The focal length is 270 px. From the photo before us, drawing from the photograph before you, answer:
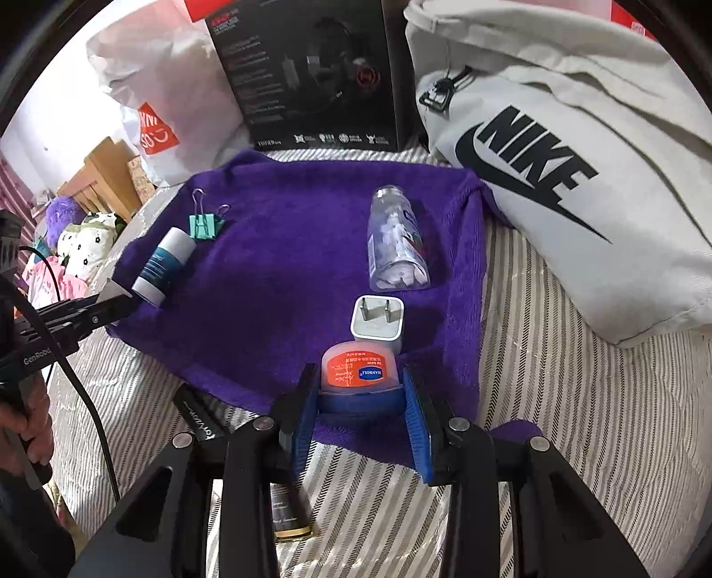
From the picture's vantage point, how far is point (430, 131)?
0.751 feet

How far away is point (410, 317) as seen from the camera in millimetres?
174

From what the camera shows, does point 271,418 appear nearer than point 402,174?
Yes

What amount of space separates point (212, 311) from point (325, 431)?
5.51 inches

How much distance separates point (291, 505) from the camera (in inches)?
4.78

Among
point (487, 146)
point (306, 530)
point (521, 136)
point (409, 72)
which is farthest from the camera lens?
point (409, 72)

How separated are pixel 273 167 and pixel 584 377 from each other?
324mm

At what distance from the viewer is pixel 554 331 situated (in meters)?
0.157

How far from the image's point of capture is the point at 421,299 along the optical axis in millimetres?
178

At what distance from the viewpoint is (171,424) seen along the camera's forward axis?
16.1cm

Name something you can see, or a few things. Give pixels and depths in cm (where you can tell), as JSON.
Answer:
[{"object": "white charger plug", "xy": [378, 323], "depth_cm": 14.6}, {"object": "tube", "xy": [163, 267], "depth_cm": 20.6}, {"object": "clear pill bottle", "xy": [396, 242]}, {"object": "small orange-lidded jar", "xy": [358, 371], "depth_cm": 10.6}]

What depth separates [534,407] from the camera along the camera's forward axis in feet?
0.448

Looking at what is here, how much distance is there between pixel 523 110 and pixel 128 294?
327 mm

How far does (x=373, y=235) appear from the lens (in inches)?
7.20

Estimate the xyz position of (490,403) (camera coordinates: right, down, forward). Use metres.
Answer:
(0.077, 0.061, 0.144)

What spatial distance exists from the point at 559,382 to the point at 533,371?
0.022 meters

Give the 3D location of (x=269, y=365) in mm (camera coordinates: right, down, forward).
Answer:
(-62, 42, 173)

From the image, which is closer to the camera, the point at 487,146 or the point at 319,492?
the point at 319,492
